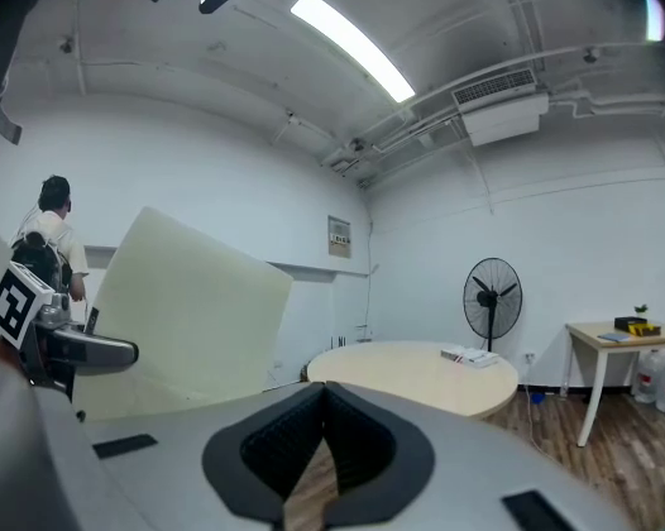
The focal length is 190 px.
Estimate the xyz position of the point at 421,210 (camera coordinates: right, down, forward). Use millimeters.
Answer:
(1238, -782, 2539)

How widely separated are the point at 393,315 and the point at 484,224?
1.667 m

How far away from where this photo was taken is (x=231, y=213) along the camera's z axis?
1.698m

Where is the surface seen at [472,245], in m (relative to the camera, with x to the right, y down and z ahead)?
(1.655, -0.266, 2.019)

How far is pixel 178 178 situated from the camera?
4.526 feet

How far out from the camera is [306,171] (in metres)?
2.430

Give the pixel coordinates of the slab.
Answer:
(183, 314)

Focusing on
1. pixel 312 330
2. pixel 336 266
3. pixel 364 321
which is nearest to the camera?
pixel 312 330

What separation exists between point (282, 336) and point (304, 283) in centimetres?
68.4

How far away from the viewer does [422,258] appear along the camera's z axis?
2446 millimetres

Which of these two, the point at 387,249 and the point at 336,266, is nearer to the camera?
the point at 336,266

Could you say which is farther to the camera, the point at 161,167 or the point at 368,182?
the point at 368,182

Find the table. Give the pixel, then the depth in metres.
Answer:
(417, 376), 0.684 metres

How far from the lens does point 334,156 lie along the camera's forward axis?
243.7cm

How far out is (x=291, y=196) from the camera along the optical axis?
2.206 metres

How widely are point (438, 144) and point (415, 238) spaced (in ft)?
4.580

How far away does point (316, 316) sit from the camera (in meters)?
2.346

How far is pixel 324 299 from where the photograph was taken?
2482 millimetres

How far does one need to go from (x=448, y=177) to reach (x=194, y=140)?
2999 mm
